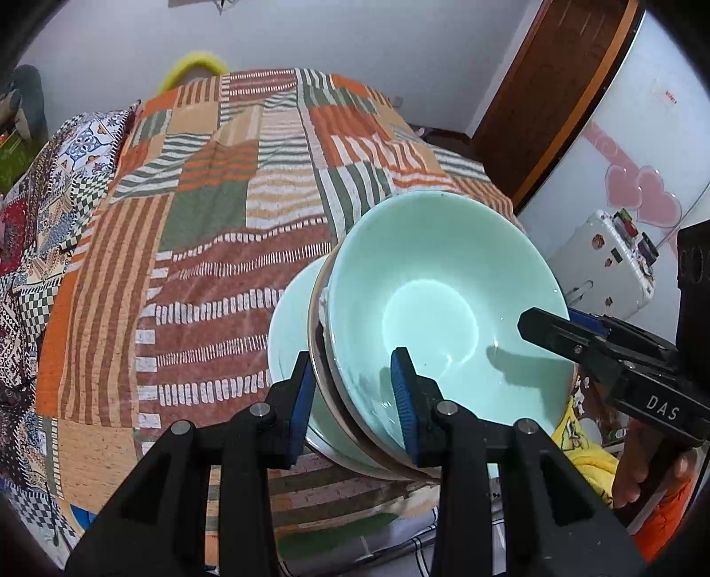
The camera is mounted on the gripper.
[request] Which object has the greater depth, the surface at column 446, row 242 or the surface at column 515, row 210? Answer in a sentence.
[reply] Of the surface at column 446, row 242 and the surface at column 515, row 210, the more remote from the camera is the surface at column 515, row 210.
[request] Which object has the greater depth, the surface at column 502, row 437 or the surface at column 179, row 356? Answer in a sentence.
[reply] Of the surface at column 502, row 437 and the surface at column 179, row 356, the more remote from the camera is the surface at column 179, row 356.
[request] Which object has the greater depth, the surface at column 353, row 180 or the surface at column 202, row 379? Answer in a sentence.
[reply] Of the surface at column 353, row 180 and the surface at column 202, row 379, the more remote from the camera is the surface at column 353, row 180.
